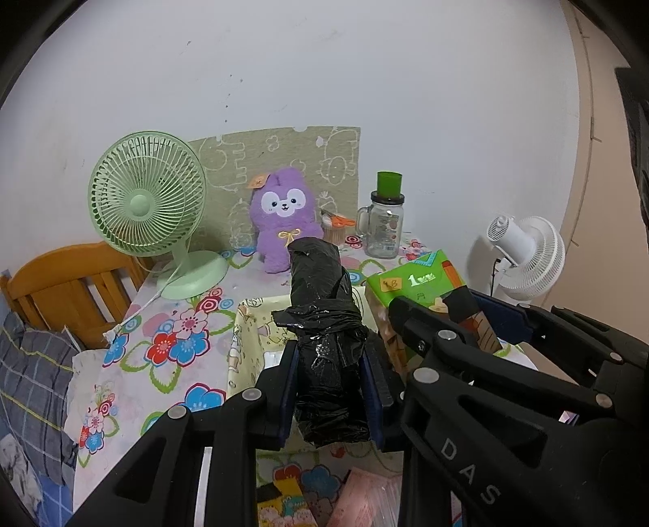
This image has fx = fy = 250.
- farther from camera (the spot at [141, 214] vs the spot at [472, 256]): the spot at [472, 256]
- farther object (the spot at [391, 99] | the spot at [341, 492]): the spot at [391, 99]
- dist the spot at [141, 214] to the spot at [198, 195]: 9.8 centimetres
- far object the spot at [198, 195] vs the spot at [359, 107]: the spot at [359, 107]
